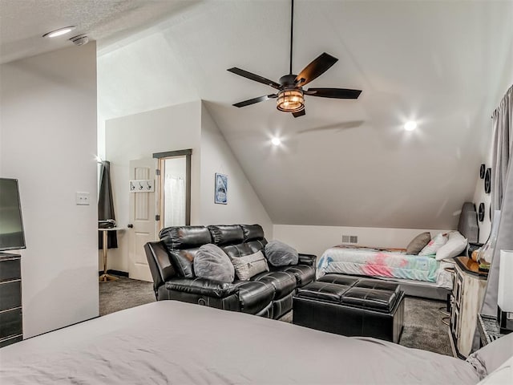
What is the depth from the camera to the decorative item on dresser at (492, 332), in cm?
164.0
